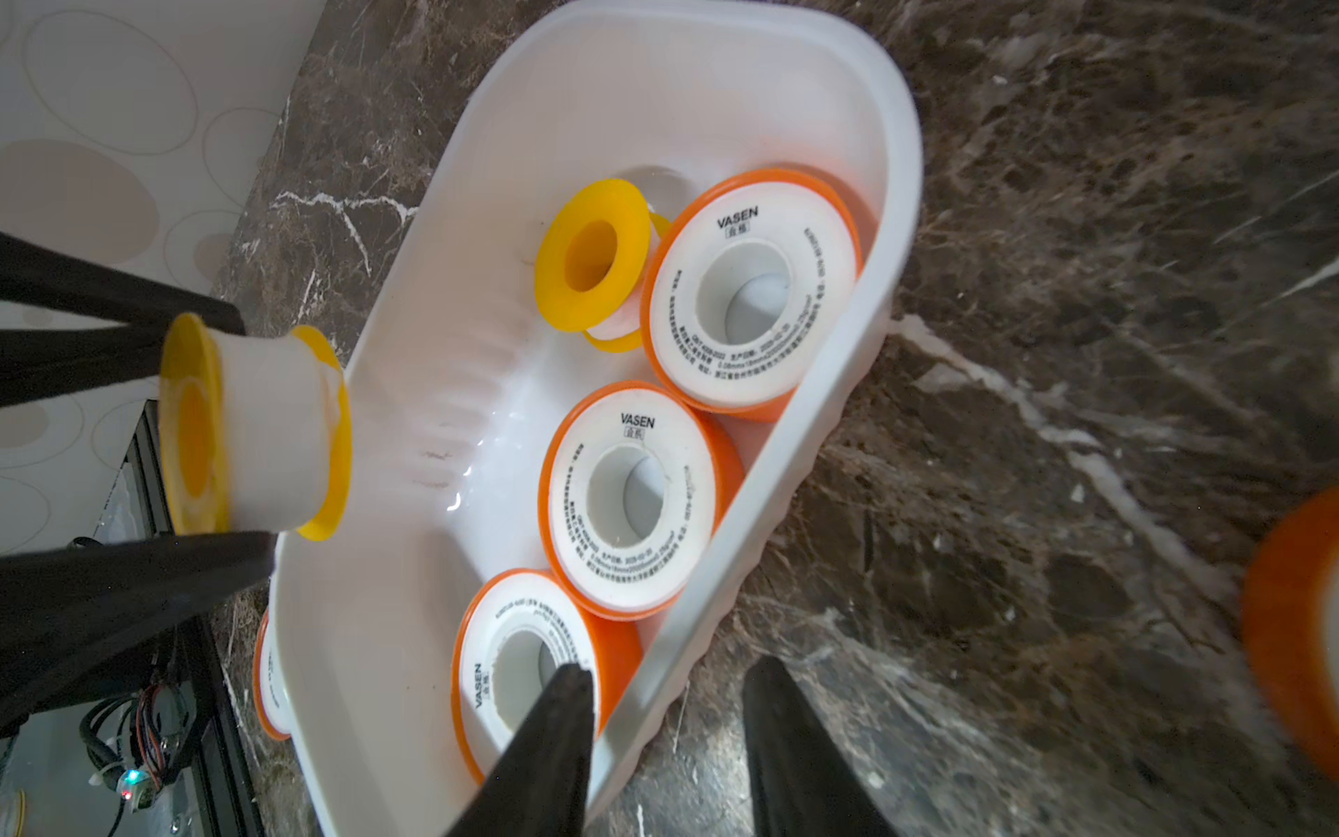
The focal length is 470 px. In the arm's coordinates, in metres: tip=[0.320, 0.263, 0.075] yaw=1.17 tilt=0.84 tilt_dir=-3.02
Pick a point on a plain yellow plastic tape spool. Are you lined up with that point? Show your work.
Plain yellow plastic tape spool: at (597, 242)
Where the gripper would land, going straight down: (670, 683)
Error right in the picture: about -0.057 m
Error up in the picture: about 0.134 m
Picture right, in the arm's axes = (cos(yaw), sin(yaw)) = (cos(1.17), sin(1.17)) = (0.390, 0.921)
Picture up, in the arm's axes = (-sin(yaw), cos(yaw)) = (-0.921, 0.390)
Move = error right * picture right + error up * picture up = -0.057 * (0.390, 0.921) + 0.134 * (-0.921, 0.390) = (-0.146, 0.000) m
Target = tip + move = (0.320, 0.263) + (-0.146, 0.000) = (0.174, 0.263) m
Length of the move = sqrt((-0.146)^2 + 0.000^2) = 0.146 m
Lined up (within 0.02 m)? 0.146 >= 0.02, so no
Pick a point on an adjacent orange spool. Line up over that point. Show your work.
Adjacent orange spool: at (671, 434)
Where the gripper would land, going straight down: (670, 683)
Error right in the picture: about -0.020 m
Error up in the picture: about 0.057 m
Picture right, in the arm's axes = (cos(yaw), sin(yaw)) = (cos(1.17), sin(1.17)) = (0.390, 0.921)
Picture up, in the arm's axes = (-sin(yaw), cos(yaw)) = (-0.921, 0.390)
Move = error right * picture right + error up * picture up = -0.020 * (0.390, 0.921) + 0.057 * (-0.921, 0.390) = (-0.060, 0.004) m
Target = tip + move = (0.320, 0.263) + (-0.060, 0.004) = (0.260, 0.267) m
Length of the move = sqrt((-0.060)^2 + 0.004^2) = 0.060 m
Lined up before moving (within 0.02 m)? 0.060 >= 0.02, so no
